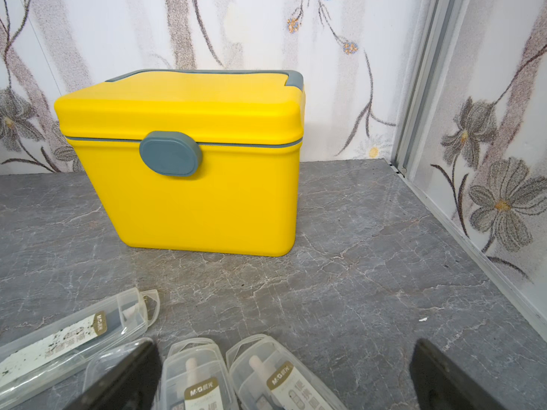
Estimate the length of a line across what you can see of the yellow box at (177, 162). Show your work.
Physical span ≈ 19.5 cm
Edge pixels: (81, 162), (298, 163)
Span in the image = √((298 - 81)² + (163 - 162)²) = 217 px
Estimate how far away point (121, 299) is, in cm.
22.5
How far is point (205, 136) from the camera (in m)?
0.198
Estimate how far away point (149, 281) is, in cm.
25.6
